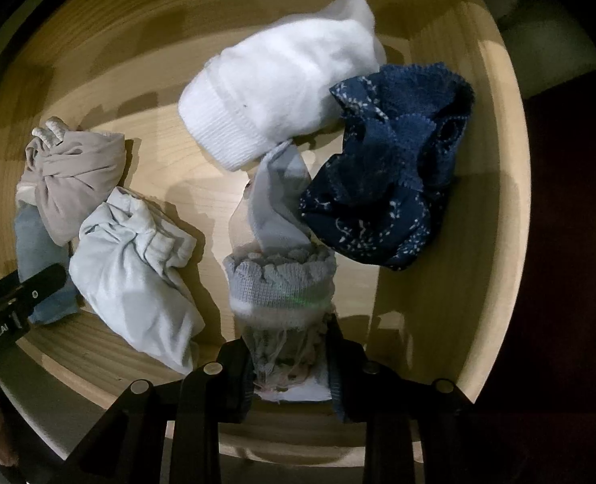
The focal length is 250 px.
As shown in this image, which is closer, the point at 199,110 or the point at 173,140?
the point at 199,110

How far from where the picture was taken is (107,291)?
97 millimetres

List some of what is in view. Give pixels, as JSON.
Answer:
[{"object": "white roll", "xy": [280, 94]}, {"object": "grey-and-white lace-trimmed underwear", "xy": [282, 284]}]

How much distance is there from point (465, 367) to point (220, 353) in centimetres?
9.1

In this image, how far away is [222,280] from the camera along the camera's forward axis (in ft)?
0.434

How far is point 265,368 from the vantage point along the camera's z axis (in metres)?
0.084

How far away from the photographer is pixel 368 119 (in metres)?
0.072

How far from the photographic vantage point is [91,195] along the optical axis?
0.344 feet

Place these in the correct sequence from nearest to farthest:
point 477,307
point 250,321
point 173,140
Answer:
point 477,307 → point 250,321 → point 173,140

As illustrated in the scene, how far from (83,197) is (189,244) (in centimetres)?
7.3

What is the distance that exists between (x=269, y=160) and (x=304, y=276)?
47 mm

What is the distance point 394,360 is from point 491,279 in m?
0.086

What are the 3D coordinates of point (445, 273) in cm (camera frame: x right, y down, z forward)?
(6.1, 1.2, 8.9)

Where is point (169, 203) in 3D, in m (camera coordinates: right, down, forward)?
(-0.074, -0.024, 0.129)

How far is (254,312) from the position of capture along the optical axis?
0.279ft

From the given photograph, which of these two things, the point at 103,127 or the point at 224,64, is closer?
the point at 224,64

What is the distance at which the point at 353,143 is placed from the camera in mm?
76

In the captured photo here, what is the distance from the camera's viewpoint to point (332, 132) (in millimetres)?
118
